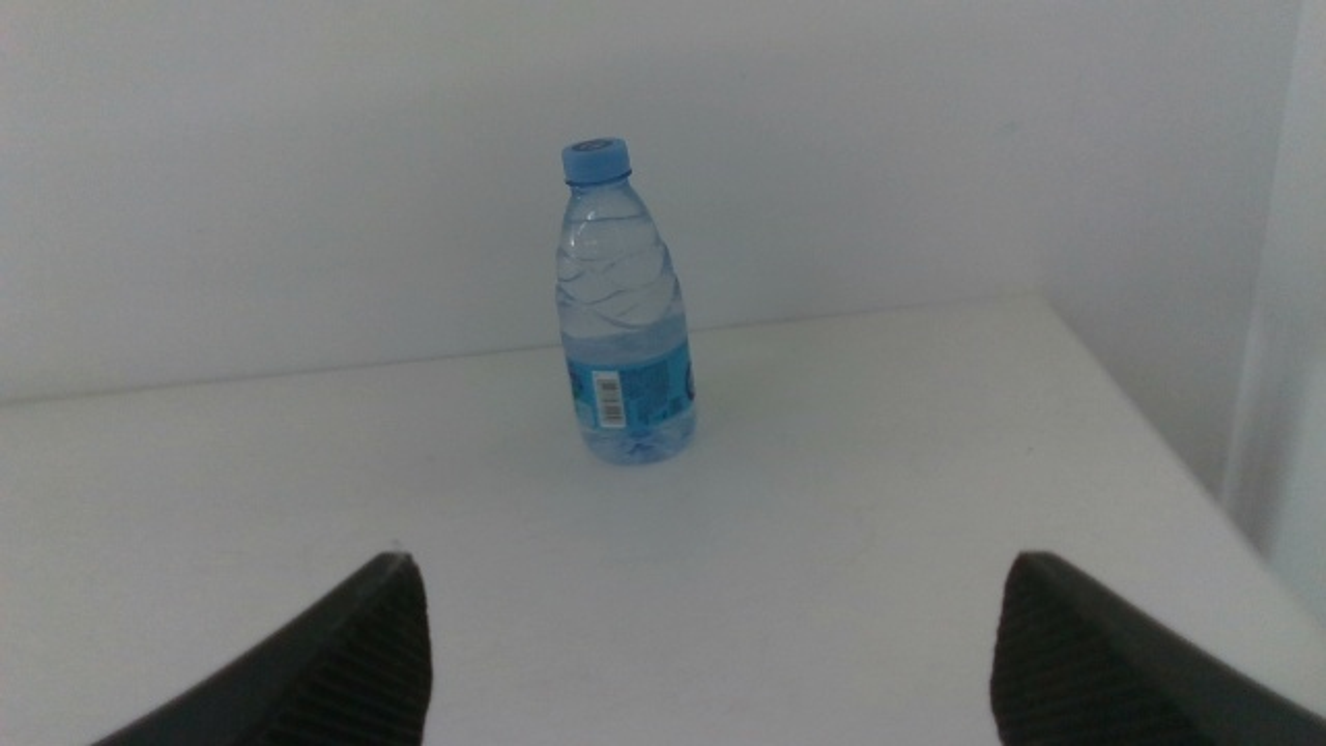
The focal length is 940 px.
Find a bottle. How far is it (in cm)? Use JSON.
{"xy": [618, 289], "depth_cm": 45.1}
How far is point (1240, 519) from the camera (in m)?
0.663
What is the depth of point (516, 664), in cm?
37.2
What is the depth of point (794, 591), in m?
0.390
